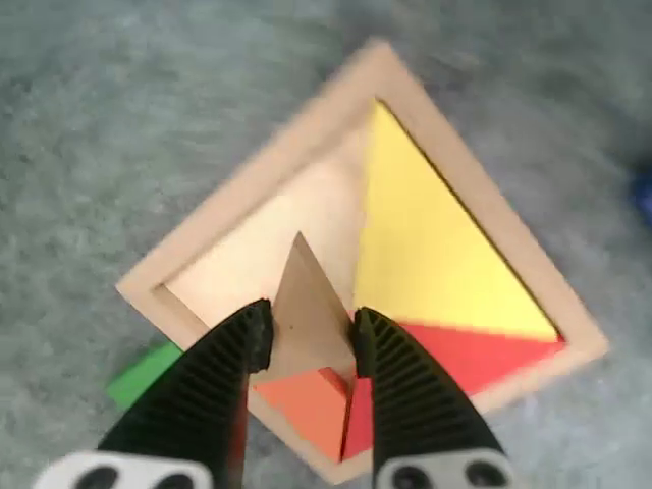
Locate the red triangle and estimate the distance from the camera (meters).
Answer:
[469,351], 0.159 meters

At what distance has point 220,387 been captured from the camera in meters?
0.092

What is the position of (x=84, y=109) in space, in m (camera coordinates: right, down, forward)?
(-0.076, -0.041, 0.139)

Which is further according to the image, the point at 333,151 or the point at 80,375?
the point at 80,375

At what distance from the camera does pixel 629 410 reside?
0.614 ft

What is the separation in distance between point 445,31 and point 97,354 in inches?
6.74

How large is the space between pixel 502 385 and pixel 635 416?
76 millimetres

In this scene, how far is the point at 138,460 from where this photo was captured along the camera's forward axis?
74 mm

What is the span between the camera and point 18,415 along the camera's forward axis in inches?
7.98

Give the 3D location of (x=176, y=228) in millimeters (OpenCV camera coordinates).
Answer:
(-53, -6, 153)

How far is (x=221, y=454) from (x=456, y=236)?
95mm

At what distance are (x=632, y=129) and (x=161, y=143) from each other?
14.1 cm

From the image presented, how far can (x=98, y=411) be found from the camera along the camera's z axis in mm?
199

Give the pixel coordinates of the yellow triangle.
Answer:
[428, 246]

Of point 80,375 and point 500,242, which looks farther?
point 80,375

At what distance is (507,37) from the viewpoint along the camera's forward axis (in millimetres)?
125

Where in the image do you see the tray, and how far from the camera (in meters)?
[256, 176], 0.138 meters

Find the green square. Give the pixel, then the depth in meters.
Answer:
(144, 372), 0.176 meters

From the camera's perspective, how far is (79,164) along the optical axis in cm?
14.7

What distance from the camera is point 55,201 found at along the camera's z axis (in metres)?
0.154

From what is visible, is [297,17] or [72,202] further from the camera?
[72,202]

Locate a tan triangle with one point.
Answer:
(303, 280)
